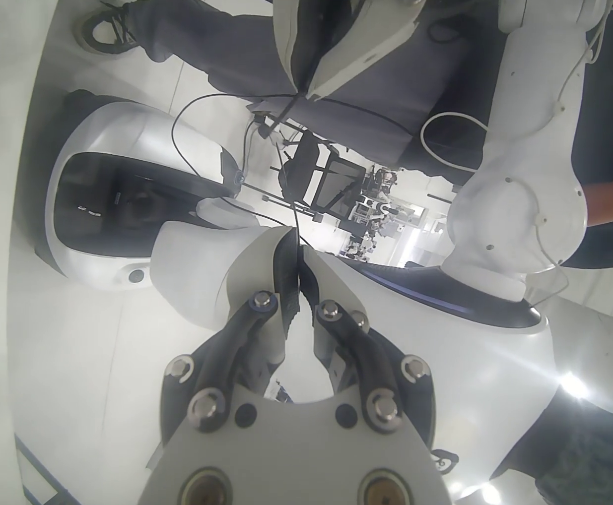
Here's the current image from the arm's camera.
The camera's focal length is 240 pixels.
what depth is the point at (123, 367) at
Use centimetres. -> 132.3 centimetres.
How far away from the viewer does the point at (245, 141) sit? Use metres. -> 1.522 metres.
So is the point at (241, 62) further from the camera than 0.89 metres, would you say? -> No.
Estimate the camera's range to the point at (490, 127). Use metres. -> 0.269 metres.
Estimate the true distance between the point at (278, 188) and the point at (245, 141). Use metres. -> 0.614 metres.
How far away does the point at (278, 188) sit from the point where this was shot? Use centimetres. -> 209.8 centimetres.
